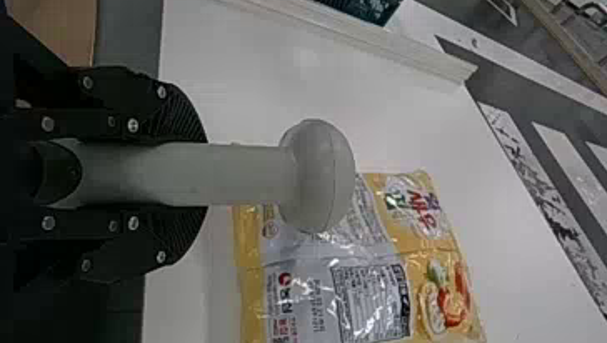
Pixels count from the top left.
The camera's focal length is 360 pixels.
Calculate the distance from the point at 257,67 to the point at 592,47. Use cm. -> 822.2
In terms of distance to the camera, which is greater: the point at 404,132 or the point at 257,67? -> point at 404,132
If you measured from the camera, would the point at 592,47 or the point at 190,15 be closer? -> point at 190,15
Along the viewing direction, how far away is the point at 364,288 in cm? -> 26.9
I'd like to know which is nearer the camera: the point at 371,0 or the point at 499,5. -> point at 371,0
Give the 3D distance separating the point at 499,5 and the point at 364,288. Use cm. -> 655.0
